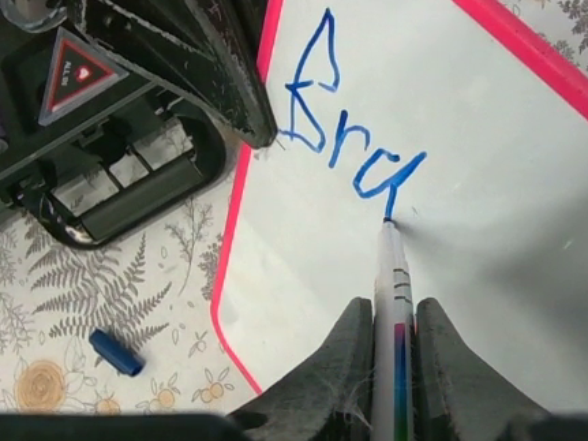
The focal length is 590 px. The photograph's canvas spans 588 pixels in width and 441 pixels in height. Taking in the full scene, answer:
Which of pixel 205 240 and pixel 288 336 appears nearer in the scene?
pixel 288 336

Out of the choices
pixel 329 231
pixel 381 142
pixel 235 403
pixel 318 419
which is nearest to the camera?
pixel 318 419

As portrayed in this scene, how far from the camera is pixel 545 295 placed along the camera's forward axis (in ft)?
0.51

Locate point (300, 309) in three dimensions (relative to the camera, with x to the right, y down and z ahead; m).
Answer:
(0.004, 0.042, 0.279)

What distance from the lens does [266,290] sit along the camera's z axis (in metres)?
0.30

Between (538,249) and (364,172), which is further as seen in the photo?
(364,172)

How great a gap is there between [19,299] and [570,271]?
424 millimetres

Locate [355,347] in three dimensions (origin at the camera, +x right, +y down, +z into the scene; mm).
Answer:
(11, 23, 108)

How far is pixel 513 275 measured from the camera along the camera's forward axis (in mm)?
164

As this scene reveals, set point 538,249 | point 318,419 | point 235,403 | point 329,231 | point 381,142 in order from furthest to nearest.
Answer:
point 235,403
point 329,231
point 381,142
point 538,249
point 318,419

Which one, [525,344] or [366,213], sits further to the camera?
[366,213]

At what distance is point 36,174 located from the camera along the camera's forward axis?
432mm

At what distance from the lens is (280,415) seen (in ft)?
0.25

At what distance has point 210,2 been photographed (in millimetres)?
213

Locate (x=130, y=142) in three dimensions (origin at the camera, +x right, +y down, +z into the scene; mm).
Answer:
(-110, -53, 435)

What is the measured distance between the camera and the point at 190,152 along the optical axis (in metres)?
0.42

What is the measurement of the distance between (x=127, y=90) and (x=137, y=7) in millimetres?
181

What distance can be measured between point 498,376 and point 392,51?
0.360 ft

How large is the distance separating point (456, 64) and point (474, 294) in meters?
0.07

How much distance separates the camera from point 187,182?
0.42 metres

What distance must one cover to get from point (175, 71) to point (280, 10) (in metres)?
0.06

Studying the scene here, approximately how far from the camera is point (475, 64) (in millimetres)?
148
